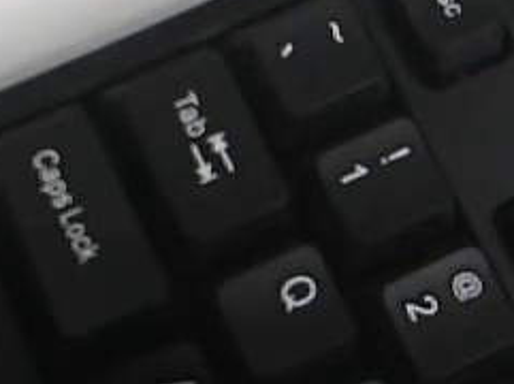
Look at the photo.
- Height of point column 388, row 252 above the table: 2.0cm.
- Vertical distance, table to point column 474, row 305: 2.1cm.
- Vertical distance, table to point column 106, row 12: 0.0cm.
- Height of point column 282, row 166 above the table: 1.9cm.
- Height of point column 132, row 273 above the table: 2.0cm.
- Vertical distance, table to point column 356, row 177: 2.1cm.
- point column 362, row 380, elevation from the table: 1.9cm.
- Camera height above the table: 14.9cm.
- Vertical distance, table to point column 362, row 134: 2.1cm.
